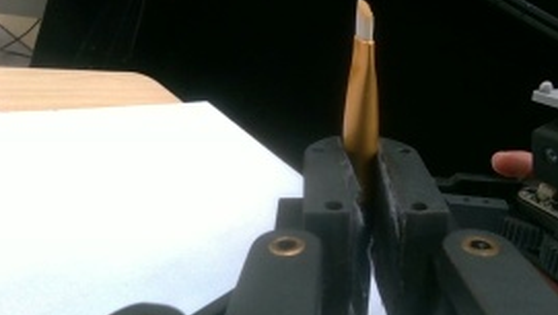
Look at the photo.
Question: How far back from pixel x=112, y=264 is pixel x=377, y=19 along the optical axis?
(A) 1402 mm
(B) 462 mm
(C) 805 mm
Answer: C

Question: which is nearer, pixel x=64, y=268 or pixel x=285, y=29
(A) pixel x=285, y=29
(B) pixel x=64, y=268
Answer: B

Question: Identify whichever of pixel x=155, y=21 and pixel x=52, y=108 lies farther from the camera.
(A) pixel x=155, y=21
(B) pixel x=52, y=108
Answer: A

Question: Estimate how far from the lens pixel x=379, y=176 is.
(A) 94 mm
(B) 50 mm
Answer: A

